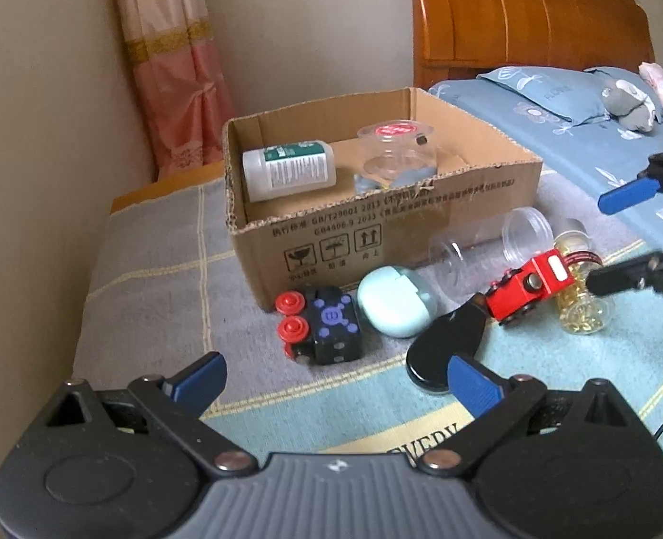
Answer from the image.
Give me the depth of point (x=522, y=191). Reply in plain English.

It's about 10.1 inches away.

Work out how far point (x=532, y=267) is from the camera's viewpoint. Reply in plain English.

Around 7.9 inches.

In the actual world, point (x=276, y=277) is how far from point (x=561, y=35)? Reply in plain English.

roughly 64.3 inches

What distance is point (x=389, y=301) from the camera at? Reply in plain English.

The camera is 9.2 inches from point (x=389, y=301).

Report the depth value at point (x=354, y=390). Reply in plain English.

It's 8.3 inches away.

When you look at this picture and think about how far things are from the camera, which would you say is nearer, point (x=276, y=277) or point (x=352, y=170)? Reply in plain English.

It looks like point (x=276, y=277) is nearer.

